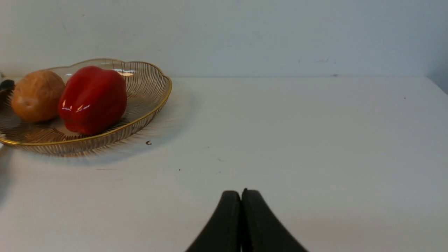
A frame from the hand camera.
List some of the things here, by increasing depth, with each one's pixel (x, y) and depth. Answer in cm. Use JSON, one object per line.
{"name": "red bell pepper", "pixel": [94, 98], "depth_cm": 38.9}
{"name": "gold wire basket", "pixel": [148, 90], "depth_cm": 50.6}

